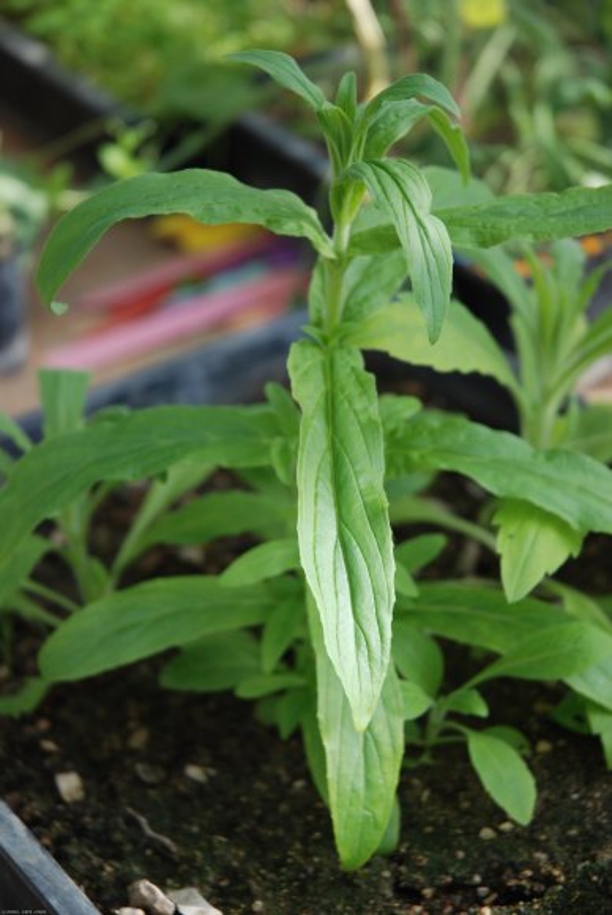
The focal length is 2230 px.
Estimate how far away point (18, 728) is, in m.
0.587
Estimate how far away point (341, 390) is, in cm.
50.4
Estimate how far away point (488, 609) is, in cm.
55.9
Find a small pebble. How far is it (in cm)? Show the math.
Location: (191, 903)
Endpoints: (167, 892), (221, 914)
Size in pixels = √((221 − 167)² + (914 − 892)²) = 58 px
Actual size ≈ 1.4 cm
Depth = focal length × actual size ÷ size in pixels = 2230 × 1.4 ÷ 58 = 53.8 cm
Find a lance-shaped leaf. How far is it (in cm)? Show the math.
Location: (346, 518)
Endpoints: (327, 351), (365, 726)
Size in pixels = √((365 − 327)² + (726 − 351)²) = 377 px
Actual size ≈ 8.2 cm
Depth = focal length × actual size ÷ size in pixels = 2230 × 8.2 ÷ 377 = 48.5 cm
